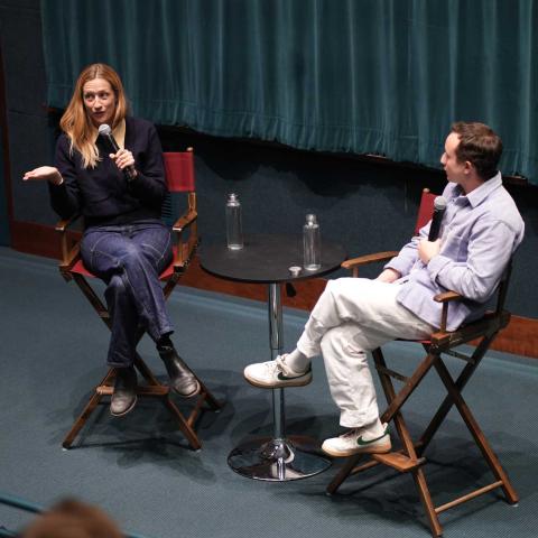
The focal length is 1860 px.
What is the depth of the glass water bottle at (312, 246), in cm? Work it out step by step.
Opposite edges: (312, 213), (311, 271)
Actual span ~ 19.6 cm
Span in pixels = sqrt((312 - 311)**2 + (271 - 213)**2) = 58 px
Distance from the camera = focal length * actual span / span in pixels = 1860 * 19.6 / 58 = 628.6 cm
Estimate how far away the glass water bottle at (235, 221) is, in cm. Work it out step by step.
Opposite edges: (232, 192), (235, 250)
Actual span ~ 21.0 cm
Span in pixels = sqrt((235 - 232)**2 + (250 - 192)**2) = 58 px
Distance from the camera = focal length * actual span / span in pixels = 1860 * 21.0 / 58 = 673.4 cm
